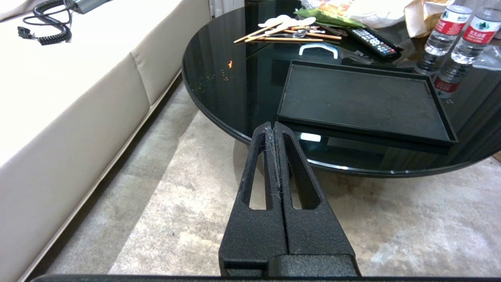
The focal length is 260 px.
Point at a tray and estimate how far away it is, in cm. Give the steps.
Position in the image: (376, 102)
Opposite edges: (284, 87), (445, 112)
Size in the image = √((445 - 284)² + (112 - 87)²) = 163 px
True size ≈ 36.4 cm
Distance = focal length × true size / size in the image = 260 × 36.4 / 163 = 58.1 cm
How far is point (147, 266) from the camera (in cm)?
80.7
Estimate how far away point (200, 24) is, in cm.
147.7
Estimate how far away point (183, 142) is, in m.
1.162
